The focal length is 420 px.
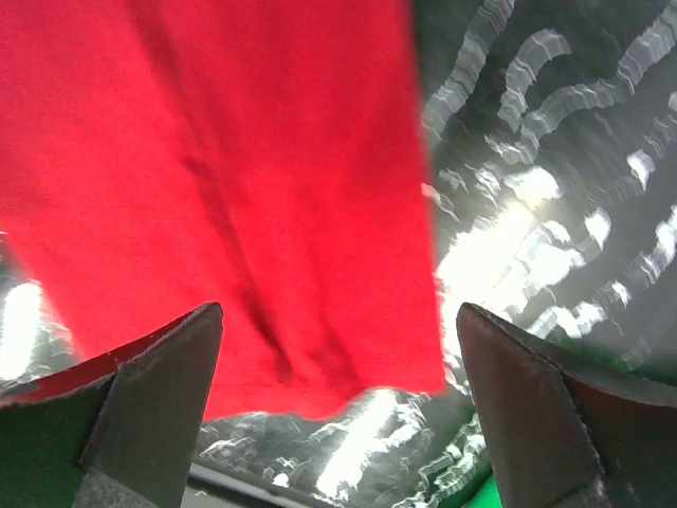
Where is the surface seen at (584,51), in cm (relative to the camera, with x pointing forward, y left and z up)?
(18.1, -10.7, 9.1)

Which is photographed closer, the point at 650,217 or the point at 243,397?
the point at 650,217

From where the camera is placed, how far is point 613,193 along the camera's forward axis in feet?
0.683

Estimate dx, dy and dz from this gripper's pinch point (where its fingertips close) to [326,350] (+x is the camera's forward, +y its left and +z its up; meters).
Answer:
(0.108, 0.008, -0.038)

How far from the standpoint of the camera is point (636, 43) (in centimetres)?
17.9

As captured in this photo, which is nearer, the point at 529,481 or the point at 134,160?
the point at 529,481

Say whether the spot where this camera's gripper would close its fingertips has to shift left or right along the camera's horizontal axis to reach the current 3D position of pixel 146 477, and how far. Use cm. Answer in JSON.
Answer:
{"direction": "left", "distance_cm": 4.3}

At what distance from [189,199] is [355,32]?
11.6cm

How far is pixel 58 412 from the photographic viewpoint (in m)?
0.065

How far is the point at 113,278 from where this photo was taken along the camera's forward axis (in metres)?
0.243

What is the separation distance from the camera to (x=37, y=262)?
0.243 metres

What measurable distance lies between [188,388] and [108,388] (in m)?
0.041

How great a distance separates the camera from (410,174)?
206 mm

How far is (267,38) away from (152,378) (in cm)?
14.8

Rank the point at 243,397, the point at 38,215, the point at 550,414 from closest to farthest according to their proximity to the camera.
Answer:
the point at 550,414 < the point at 38,215 < the point at 243,397

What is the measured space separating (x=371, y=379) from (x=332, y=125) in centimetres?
16.0

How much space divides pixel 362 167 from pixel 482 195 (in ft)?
0.209

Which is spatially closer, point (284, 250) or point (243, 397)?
point (284, 250)

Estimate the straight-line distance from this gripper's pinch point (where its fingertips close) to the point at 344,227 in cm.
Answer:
8.0

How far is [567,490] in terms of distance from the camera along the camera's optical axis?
0.079m

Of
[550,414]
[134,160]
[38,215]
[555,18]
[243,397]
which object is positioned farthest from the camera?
[243,397]

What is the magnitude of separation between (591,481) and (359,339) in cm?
18.6

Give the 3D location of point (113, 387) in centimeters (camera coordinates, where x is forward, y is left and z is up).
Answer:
(8.0, 4.5, -2.5)

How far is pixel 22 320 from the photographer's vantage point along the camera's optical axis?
264 mm

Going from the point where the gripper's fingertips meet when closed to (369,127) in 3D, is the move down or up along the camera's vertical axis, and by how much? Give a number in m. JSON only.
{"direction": "up", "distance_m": 0.081}

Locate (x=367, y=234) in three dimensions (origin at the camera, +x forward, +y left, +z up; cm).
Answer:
(22.2, -1.3, 1.3)

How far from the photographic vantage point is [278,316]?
0.248 m
